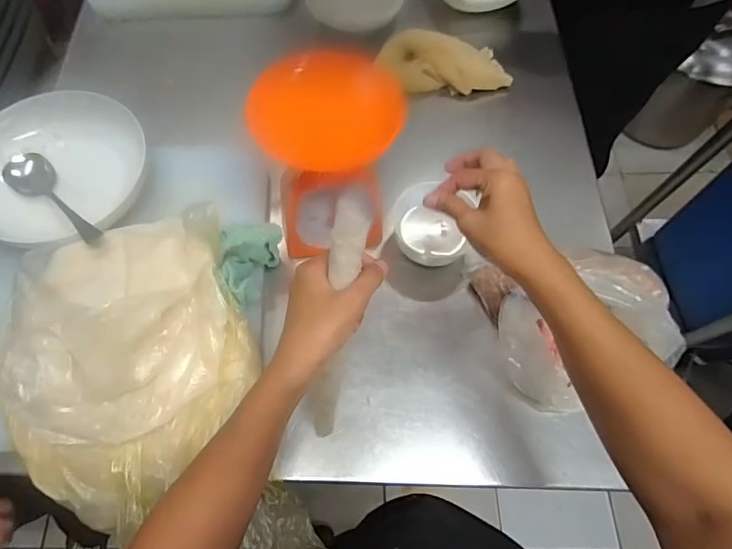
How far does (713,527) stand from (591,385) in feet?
0.34

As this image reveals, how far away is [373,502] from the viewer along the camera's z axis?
545 millimetres

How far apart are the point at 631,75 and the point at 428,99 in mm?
466

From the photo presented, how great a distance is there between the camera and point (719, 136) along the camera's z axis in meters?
1.18

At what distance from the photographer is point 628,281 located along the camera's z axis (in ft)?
1.65

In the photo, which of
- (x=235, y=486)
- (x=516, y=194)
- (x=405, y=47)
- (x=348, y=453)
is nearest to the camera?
(x=235, y=486)

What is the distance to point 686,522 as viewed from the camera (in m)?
0.31

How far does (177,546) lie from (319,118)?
38.5 cm

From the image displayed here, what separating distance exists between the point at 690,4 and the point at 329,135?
0.72 m

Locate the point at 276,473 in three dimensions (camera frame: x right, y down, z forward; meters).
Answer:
(-0.095, 0.209, 0.466)

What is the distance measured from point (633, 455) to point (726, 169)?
1.09 metres

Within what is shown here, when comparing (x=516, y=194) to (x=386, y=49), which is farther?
(x=386, y=49)

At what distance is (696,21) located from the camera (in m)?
0.84

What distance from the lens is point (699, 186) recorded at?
4.054ft

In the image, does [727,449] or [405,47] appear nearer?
[727,449]

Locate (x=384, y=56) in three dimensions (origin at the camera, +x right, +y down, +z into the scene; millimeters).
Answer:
(24, -316, 701)

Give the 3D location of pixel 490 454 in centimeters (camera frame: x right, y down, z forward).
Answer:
(13.2, 19.5, 50.3)

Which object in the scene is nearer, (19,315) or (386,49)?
(19,315)

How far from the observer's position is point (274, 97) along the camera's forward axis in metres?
0.45

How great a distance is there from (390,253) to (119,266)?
12.59 inches

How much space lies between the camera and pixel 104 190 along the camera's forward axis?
1.912 ft

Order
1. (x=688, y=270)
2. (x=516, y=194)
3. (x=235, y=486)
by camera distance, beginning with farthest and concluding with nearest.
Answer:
(x=688, y=270) > (x=516, y=194) > (x=235, y=486)

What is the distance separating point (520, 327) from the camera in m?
0.50
